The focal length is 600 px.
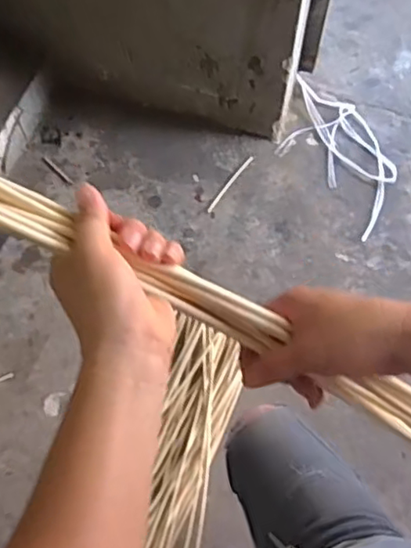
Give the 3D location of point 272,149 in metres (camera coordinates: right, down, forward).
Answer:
(0.194, -0.362, 1.740)

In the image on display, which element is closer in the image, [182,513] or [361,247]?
[182,513]

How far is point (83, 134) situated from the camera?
69.35 inches

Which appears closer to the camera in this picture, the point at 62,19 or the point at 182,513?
the point at 182,513

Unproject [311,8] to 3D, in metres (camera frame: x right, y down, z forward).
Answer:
(0.269, -0.679, 1.529)

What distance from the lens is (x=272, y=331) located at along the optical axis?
1.458ft

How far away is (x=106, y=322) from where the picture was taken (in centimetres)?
37.4

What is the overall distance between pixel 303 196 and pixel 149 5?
2.102ft

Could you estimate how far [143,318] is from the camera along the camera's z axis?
1.277 feet

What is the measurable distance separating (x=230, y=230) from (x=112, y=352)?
1.29 metres

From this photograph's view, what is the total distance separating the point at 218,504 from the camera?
135.2cm

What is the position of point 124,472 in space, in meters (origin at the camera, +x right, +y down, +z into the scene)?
(-0.049, 0.119, 0.364)

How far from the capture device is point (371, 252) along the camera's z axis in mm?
1621

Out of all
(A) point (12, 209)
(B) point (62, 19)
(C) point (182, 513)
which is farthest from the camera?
(B) point (62, 19)

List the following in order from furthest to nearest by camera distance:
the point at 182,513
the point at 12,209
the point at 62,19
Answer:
1. the point at 62,19
2. the point at 182,513
3. the point at 12,209

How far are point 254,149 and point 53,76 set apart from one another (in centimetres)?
61.9

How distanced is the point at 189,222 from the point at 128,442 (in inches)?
51.27

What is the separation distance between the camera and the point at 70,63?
168.9 centimetres

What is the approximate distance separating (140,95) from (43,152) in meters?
0.33

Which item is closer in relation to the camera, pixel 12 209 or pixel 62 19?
pixel 12 209

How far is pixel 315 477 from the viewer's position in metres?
0.71

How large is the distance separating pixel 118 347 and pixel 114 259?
0.06m

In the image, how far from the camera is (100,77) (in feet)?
5.69
